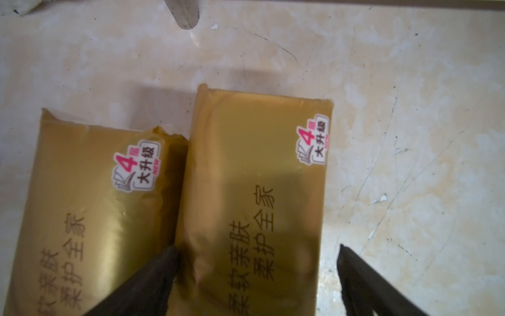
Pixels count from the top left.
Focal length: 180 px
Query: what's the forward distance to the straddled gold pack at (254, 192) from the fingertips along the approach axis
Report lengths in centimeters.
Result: 0.9cm
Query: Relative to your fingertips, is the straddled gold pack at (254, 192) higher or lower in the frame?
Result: higher
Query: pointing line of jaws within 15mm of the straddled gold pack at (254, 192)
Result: no
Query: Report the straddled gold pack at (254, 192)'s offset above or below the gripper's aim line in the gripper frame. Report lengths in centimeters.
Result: up by 3.3cm
